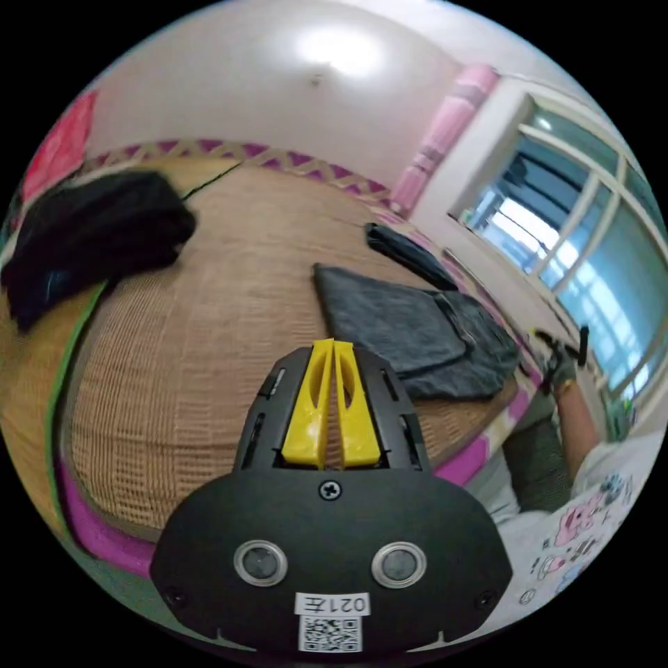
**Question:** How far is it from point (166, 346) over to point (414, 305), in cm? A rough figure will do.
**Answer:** 39

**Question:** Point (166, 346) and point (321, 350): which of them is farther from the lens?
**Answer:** point (166, 346)

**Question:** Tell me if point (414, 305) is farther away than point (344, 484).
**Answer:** yes

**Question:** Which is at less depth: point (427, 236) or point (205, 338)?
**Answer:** point (205, 338)

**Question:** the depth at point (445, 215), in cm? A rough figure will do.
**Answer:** 120

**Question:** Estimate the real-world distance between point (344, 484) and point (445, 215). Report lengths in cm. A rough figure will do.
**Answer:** 173

